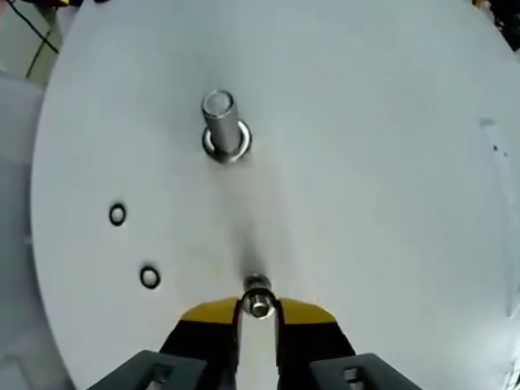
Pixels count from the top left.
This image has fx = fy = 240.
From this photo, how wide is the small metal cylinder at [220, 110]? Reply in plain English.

Width-wise, the small metal cylinder at [220, 110] comes in at 2cm.

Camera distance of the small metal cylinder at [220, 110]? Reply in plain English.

From where the picture was taken, the small metal cylinder at [220, 110] is about 12cm away.

